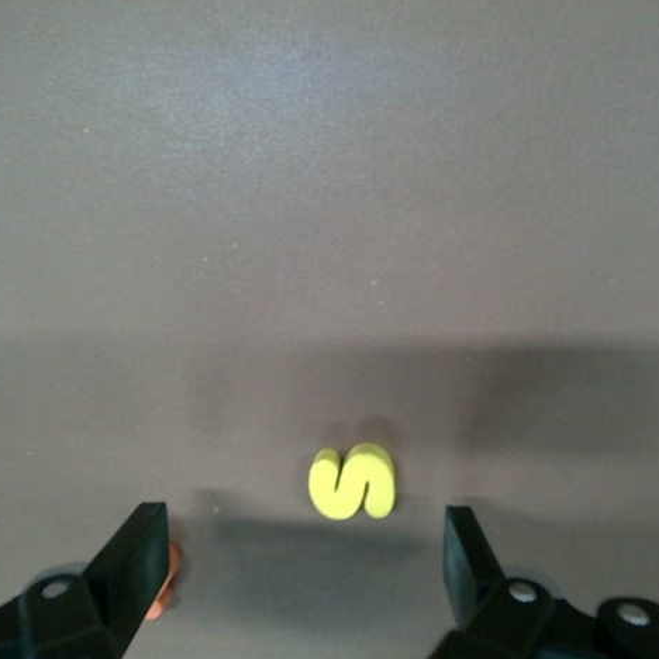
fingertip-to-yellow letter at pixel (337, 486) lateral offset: Right: 0.8 cm
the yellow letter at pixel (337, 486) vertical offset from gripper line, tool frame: Up: 1.3 cm
